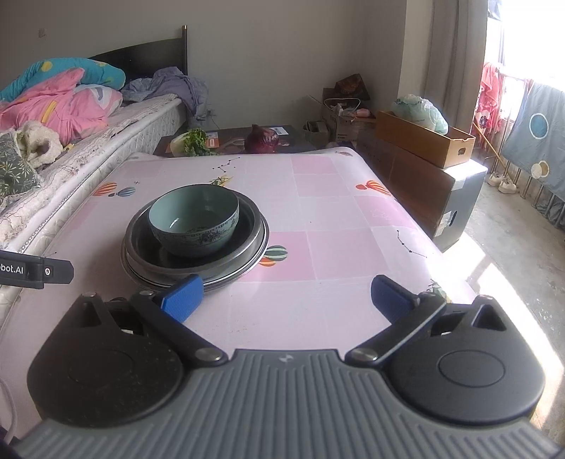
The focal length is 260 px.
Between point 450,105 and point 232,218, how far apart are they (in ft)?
5.047

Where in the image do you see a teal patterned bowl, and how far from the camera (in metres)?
(194, 219), 0.358 metres

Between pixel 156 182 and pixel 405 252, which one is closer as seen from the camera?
pixel 405 252

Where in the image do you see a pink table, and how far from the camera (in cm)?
(335,230), 40.4 cm

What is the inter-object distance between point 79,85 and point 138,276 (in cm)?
123.8

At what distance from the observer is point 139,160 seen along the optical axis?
2.040 feet

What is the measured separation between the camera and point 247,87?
1813 millimetres

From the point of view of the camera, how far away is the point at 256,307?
28.0 cm

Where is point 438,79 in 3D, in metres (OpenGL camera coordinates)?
(0.911, 0.818, -1.255)

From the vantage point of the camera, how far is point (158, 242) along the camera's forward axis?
1.014 ft

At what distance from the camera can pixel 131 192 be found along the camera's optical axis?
1.580ft

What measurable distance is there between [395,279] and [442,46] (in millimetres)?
1558

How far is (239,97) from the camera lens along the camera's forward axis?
185.1cm

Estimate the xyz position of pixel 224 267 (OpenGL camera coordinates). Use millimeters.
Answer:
(-64, -53, -262)

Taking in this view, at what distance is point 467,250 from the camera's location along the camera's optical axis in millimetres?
1108

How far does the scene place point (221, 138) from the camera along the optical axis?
3.031ft

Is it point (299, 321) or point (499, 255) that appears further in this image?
point (499, 255)

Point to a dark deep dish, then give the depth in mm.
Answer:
[247,230], 316 mm

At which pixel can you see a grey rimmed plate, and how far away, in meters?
(131,268), 0.263 meters

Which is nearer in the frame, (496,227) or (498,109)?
(496,227)

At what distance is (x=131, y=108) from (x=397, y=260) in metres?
1.350
